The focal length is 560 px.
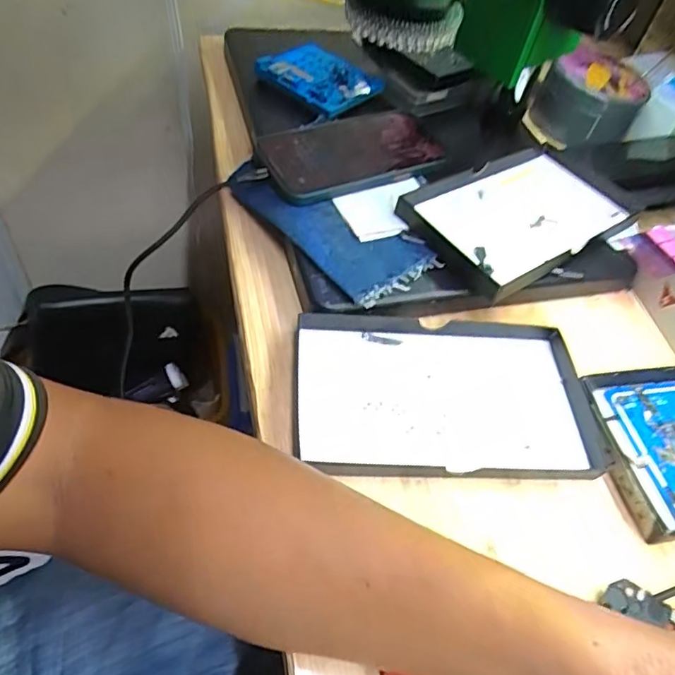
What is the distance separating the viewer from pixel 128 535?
232 millimetres

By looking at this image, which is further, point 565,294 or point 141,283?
point 141,283

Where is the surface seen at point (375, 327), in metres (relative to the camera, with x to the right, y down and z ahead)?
(0.025, -0.006, 0.360)

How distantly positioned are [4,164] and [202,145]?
385 millimetres

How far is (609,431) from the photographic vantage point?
0.336m

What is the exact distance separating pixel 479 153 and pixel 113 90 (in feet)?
1.789

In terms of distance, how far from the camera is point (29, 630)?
0.382m

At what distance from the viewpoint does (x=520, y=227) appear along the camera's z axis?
41.8 centimetres

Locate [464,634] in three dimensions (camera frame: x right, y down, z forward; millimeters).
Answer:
(46, 107, 199)

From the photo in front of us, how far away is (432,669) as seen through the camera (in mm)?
207

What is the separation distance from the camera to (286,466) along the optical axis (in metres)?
0.238

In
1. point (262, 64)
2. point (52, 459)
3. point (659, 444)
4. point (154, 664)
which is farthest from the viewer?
point (262, 64)

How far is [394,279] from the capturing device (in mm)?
363

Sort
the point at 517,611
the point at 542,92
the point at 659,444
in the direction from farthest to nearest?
the point at 542,92, the point at 659,444, the point at 517,611

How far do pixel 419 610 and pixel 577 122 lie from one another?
505 mm

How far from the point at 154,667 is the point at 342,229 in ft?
1.113

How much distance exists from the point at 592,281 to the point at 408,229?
0.146 meters

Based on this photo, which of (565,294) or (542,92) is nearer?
(565,294)

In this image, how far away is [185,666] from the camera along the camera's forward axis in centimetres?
40.6

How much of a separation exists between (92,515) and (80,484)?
0.014 metres

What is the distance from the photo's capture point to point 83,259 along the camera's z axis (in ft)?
3.310

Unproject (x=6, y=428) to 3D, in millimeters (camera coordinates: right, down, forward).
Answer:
(-123, 34, 207)

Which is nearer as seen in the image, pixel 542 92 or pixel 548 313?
pixel 548 313
